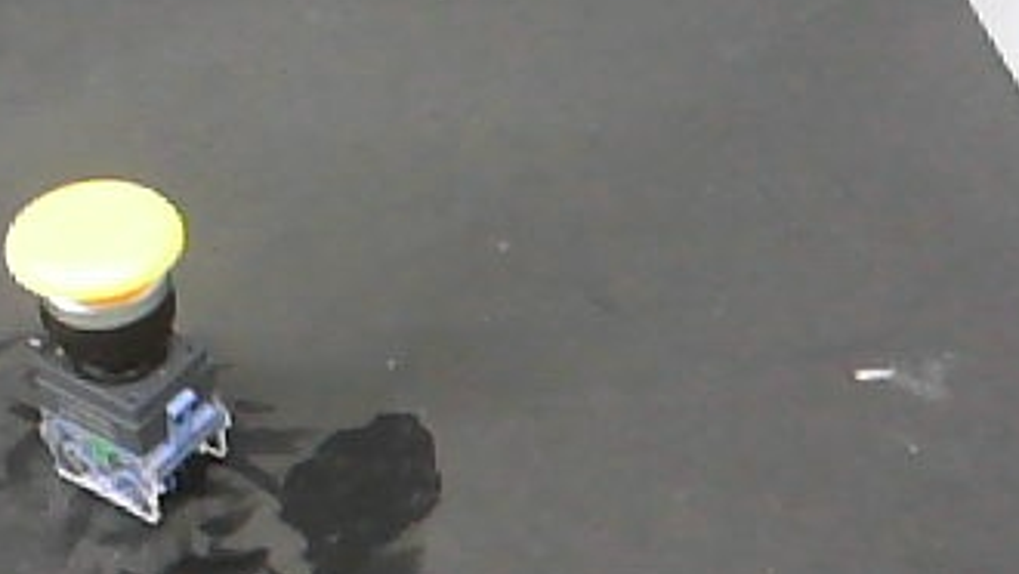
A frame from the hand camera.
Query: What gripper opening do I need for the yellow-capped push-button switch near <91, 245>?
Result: Maybe 3.8 cm.
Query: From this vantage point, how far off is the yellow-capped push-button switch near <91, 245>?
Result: It's about 33.3 cm away.
